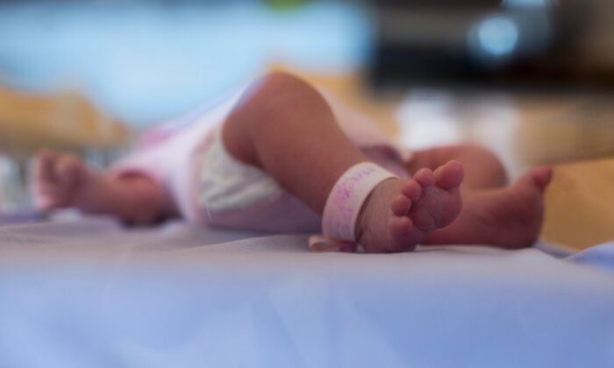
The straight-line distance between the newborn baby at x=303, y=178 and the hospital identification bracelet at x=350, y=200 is 31 millimeters.
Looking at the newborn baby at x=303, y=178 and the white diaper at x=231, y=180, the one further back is the white diaper.
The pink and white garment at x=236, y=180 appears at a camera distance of 491 millimeters.
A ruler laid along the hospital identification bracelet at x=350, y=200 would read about 47 millimeters.
